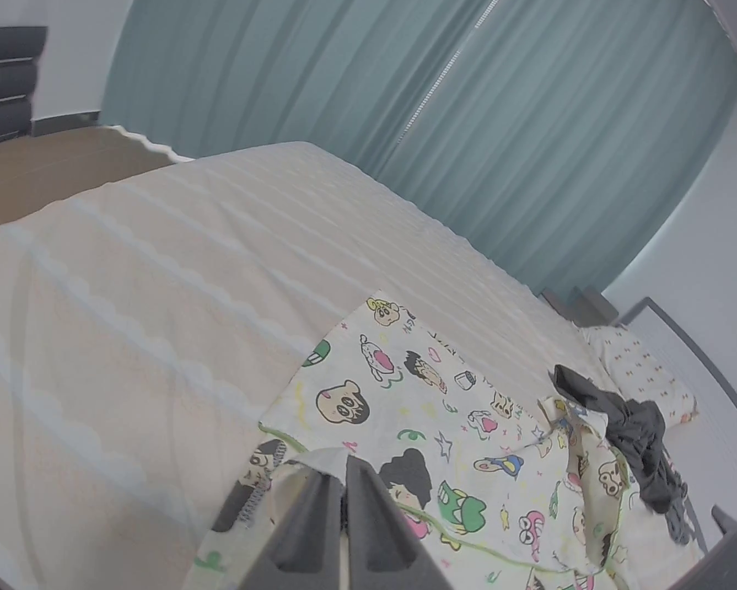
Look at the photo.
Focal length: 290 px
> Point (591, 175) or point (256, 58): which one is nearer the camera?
Point (591, 175) and point (256, 58) differ in depth, and the closer of them is point (256, 58).
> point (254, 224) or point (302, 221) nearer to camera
Checking point (254, 224) against point (302, 221), the one with less depth is point (254, 224).
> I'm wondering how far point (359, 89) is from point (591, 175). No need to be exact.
The estimated distance from point (359, 89) to point (591, 175) is 127 centimetres.
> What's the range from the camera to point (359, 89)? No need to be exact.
The distance between the camera and point (359, 89) comes out to 114 centimetres.
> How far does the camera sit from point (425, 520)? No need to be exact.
Point (425, 520) is at a depth of 15 centimetres.
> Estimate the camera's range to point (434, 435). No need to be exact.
The distance between the lens and point (434, 435) is 22 centimetres.
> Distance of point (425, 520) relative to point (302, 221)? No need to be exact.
Going straight from point (302, 221) to point (425, 520) covers 41 centimetres.
